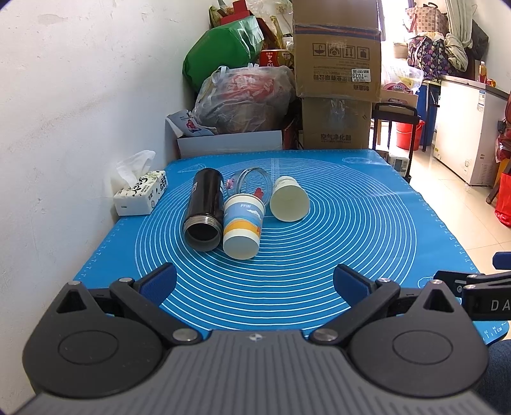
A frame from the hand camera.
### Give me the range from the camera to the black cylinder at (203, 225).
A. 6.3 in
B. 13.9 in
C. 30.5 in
B

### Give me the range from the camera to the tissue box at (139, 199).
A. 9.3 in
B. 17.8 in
B

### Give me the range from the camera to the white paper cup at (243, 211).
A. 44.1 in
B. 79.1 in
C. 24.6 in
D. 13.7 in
D

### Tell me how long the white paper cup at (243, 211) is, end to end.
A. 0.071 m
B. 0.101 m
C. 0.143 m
B

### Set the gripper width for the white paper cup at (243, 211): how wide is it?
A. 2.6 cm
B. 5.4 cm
B

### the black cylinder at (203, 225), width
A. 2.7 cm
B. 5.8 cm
B

